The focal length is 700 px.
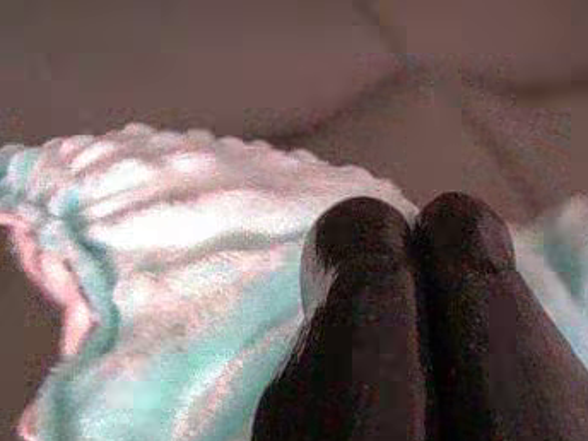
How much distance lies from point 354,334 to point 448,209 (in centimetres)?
3.5

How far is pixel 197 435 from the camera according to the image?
0.362 ft

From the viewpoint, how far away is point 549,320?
0.264 feet

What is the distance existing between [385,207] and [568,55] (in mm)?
824

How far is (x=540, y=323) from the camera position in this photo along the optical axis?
75mm

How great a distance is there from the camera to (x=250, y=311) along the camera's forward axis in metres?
0.13

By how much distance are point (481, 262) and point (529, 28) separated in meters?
0.82

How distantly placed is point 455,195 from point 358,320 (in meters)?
0.04

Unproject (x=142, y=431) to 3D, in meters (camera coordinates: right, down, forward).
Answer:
(-0.027, 0.038, 0.130)

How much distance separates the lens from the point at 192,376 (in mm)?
131

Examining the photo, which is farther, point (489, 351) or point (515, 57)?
point (515, 57)

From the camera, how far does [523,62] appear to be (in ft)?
2.55

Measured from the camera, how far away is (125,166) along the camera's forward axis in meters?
0.20

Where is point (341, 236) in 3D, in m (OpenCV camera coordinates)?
(0.006, 0.002, 0.087)

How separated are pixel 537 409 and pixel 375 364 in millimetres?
15

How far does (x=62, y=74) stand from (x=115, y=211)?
311 mm

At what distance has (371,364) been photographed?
0.208 ft

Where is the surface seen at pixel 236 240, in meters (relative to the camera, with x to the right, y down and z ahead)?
(-0.012, 0.004, 0.157)

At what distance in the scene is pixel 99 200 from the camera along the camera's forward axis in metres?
0.20
